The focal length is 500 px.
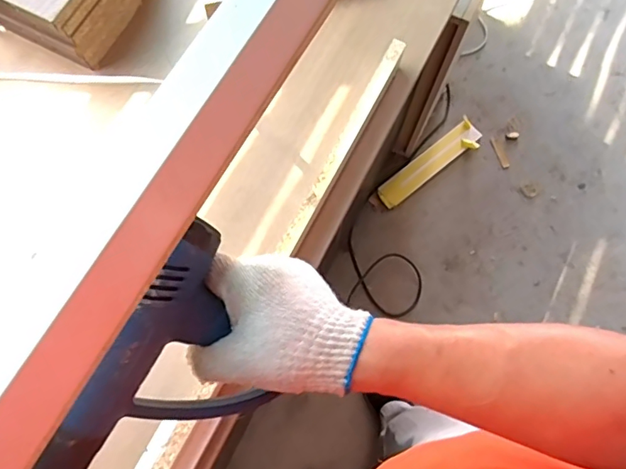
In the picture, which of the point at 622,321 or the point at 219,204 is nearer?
the point at 219,204

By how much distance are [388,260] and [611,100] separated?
99.4 centimetres

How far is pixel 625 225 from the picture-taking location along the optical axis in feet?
5.112

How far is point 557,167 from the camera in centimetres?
159.9

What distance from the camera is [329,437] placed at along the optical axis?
1.271 meters

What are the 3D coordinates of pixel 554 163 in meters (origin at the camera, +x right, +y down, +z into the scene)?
(0.761, -0.224, 1.605)

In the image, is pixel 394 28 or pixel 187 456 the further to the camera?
pixel 394 28

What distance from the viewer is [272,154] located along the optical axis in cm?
68.9

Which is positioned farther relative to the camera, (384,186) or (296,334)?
(384,186)

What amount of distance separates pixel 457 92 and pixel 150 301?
5.204 feet

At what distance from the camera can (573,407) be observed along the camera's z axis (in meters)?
0.325

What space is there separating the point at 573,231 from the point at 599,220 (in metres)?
0.102

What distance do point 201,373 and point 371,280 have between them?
3.687ft

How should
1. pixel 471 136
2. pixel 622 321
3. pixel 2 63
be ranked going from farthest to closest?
pixel 471 136, pixel 622 321, pixel 2 63

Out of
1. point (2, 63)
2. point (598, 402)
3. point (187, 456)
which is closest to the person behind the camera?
point (598, 402)

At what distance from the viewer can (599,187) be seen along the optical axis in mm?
1576

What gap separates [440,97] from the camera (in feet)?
5.507

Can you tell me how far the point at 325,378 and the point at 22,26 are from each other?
26.62 inches

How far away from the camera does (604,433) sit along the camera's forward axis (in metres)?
0.327

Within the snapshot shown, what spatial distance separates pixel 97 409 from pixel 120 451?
333mm

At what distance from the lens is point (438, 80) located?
1238mm

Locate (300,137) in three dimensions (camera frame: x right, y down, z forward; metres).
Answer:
(-0.018, -0.135, 0.696)

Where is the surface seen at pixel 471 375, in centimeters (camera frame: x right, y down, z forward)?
(10.5, 9.4, 33.4)
